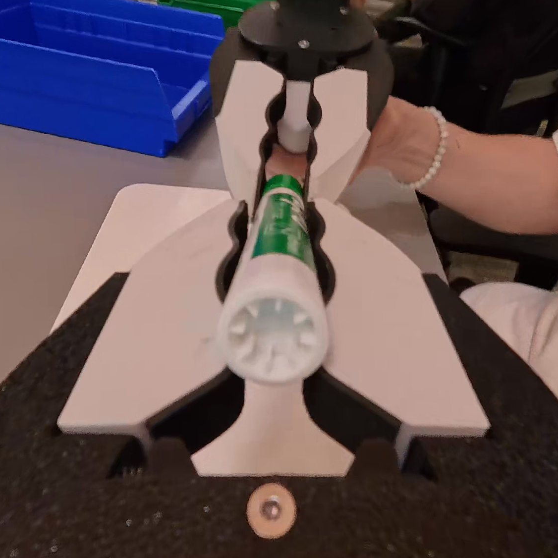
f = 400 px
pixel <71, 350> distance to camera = 3.0 inches.
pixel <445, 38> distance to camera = 37.5 inches.
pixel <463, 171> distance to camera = 13.2 inches.
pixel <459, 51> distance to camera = 39.7 inches.
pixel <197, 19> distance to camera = 19.4 inches.
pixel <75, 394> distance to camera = 2.7 inches.
